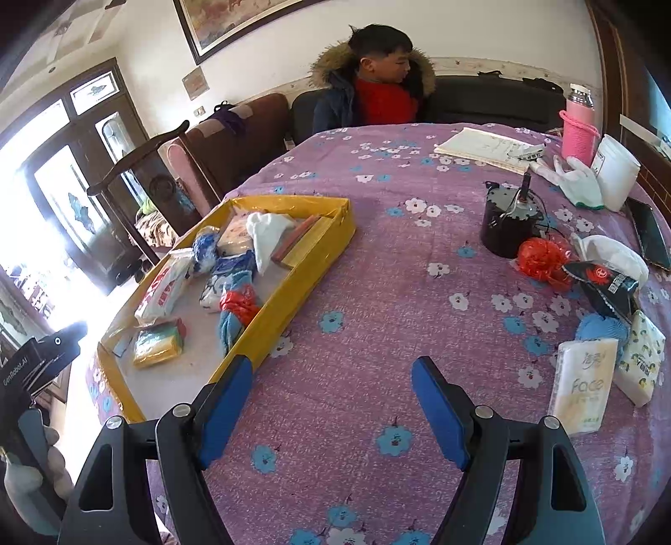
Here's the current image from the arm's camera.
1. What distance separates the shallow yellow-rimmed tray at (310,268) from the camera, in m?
0.243 m.
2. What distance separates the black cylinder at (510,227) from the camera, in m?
0.198 m.
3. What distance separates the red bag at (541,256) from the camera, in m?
0.178 m.
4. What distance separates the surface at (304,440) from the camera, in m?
0.163 m.
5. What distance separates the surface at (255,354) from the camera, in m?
0.203 m.
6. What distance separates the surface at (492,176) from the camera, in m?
0.327 m.
